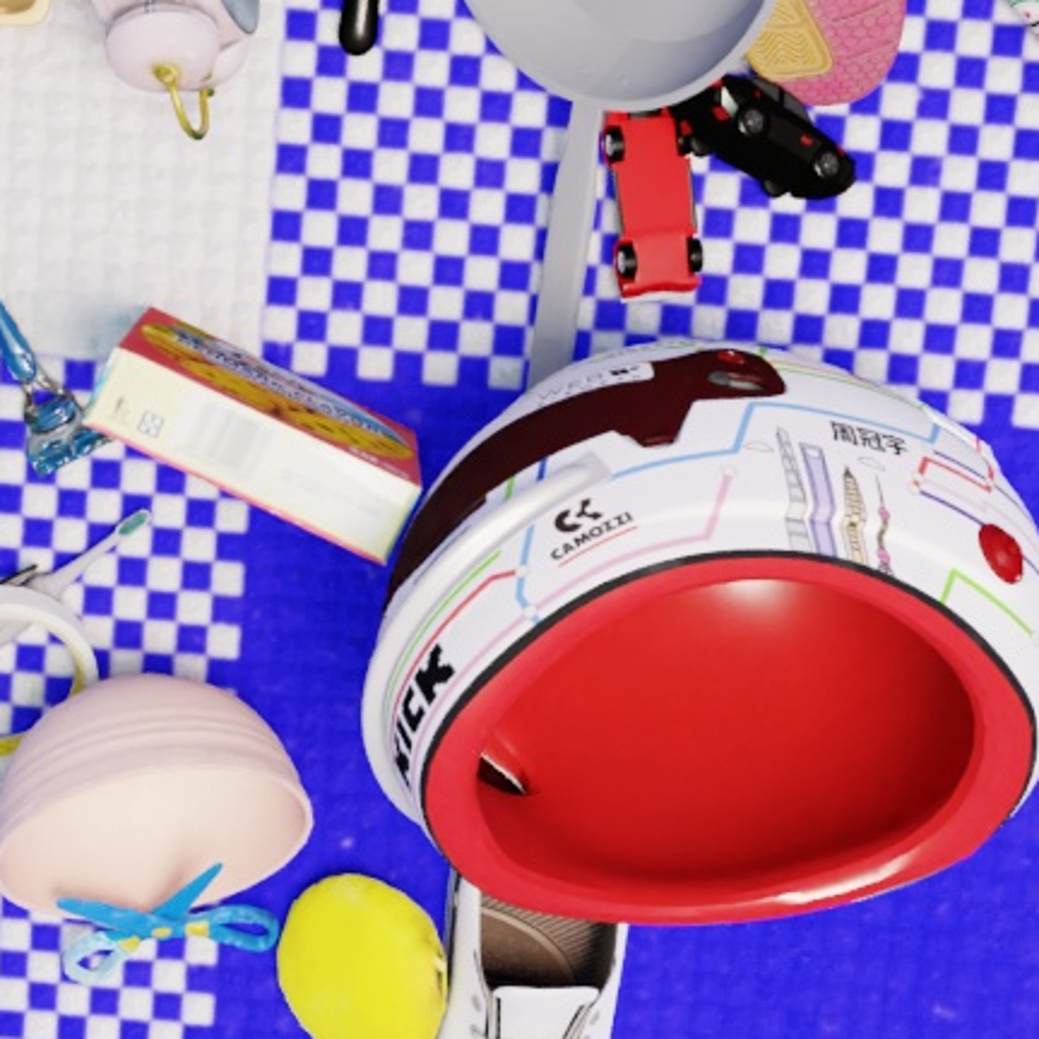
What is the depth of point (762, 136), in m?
0.988
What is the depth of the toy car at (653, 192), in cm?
102.5
